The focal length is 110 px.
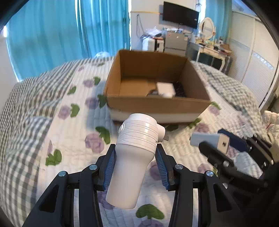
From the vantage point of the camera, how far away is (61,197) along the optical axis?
41mm

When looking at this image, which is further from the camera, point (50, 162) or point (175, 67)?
point (175, 67)

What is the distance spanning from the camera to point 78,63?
404 mm

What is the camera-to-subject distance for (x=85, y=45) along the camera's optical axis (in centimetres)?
152.1

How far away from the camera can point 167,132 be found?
0.854ft

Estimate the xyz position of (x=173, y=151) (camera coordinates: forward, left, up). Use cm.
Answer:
(23.3, -8.9, -7.4)

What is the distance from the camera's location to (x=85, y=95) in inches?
11.21

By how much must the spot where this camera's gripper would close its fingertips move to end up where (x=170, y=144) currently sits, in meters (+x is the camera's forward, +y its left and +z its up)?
(0.114, -0.083, -0.025)

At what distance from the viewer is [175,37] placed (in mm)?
1238

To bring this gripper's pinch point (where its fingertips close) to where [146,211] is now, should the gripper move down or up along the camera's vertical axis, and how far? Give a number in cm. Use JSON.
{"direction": "down", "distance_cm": 12.3}

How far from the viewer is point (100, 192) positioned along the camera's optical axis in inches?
5.94

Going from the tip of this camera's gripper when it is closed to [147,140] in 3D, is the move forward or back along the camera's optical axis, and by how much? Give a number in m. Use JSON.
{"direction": "back", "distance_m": 0.033}

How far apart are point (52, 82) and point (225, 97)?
669mm

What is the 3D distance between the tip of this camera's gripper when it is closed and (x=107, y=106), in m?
0.105

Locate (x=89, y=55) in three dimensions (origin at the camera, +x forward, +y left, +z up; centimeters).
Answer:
(174.2, 91.2, 127.1)

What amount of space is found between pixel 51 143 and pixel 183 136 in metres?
0.299

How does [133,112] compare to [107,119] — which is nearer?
[133,112]

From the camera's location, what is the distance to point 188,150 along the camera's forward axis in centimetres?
23.0

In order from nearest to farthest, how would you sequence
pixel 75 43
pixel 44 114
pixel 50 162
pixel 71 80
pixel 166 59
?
pixel 50 162
pixel 44 114
pixel 166 59
pixel 71 80
pixel 75 43

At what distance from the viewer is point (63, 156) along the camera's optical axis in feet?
0.511

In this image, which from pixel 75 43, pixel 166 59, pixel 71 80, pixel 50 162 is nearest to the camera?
pixel 50 162

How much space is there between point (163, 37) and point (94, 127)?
1730 mm

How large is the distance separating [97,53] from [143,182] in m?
2.261

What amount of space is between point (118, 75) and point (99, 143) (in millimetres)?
193

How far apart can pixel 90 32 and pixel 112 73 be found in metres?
2.062

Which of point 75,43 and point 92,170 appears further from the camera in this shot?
point 75,43

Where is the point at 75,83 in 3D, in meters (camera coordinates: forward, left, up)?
(0.308, 0.205, 0.123)
